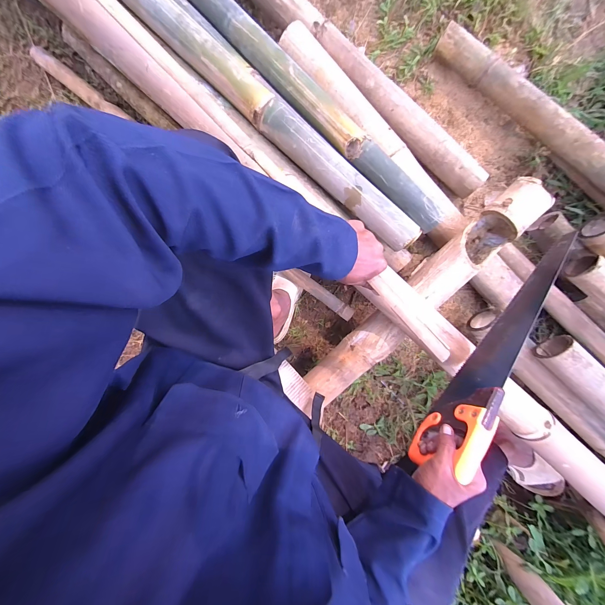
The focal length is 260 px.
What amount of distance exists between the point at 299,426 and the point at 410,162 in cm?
60.6

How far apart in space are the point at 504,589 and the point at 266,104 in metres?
1.174

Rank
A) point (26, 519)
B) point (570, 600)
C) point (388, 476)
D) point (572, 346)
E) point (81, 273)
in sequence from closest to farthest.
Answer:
point (26, 519)
point (81, 273)
point (388, 476)
point (572, 346)
point (570, 600)

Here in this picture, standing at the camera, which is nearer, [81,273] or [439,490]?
[81,273]

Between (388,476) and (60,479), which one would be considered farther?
(388,476)

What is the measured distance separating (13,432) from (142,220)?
0.109m

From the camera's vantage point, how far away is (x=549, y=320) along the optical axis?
2.308ft

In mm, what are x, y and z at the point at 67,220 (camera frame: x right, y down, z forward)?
(-109, -38, 120)

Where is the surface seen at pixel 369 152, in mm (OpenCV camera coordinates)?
(143, -320, 553)

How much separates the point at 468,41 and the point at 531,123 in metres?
0.241

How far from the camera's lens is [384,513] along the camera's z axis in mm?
376

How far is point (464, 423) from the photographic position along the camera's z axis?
0.389 meters

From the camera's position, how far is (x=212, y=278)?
356mm

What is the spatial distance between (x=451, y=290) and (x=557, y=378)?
0.295m

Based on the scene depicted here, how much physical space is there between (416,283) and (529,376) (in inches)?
13.77

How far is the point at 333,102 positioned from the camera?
0.574 metres

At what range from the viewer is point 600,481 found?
50.6 centimetres

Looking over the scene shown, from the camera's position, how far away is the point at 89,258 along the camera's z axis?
4.77 inches

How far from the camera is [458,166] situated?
62.0cm

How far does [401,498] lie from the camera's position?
37.9 centimetres

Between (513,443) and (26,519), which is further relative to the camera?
(513,443)

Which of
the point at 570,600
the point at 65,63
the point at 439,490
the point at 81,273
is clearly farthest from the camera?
the point at 65,63

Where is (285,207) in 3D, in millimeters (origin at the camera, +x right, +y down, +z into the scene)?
(-15, -87, 239)
